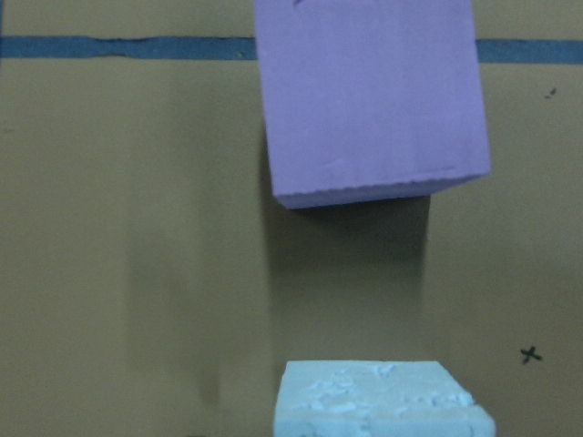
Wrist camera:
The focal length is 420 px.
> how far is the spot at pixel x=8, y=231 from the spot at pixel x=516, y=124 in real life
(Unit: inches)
My estimate is 8.6 inches.
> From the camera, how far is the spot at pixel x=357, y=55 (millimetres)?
About 116 millimetres.
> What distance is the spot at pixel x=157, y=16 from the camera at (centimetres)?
Roughly 18.3 centimetres from the viewpoint.
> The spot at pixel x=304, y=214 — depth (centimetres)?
About 17.6 centimetres from the camera.
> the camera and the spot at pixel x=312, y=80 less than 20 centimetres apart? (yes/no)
Yes.
